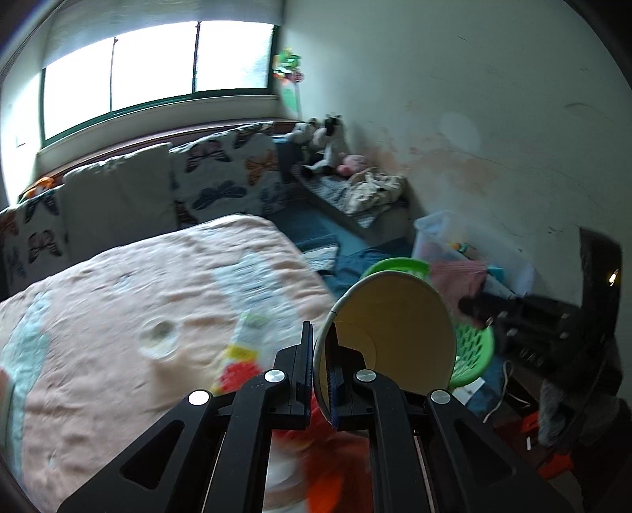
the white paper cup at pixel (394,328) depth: 0.14 m
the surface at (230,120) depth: 1.55 m
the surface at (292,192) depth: 1.36 m
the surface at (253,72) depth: 1.52 m
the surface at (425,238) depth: 0.72 m
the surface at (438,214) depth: 0.83 m
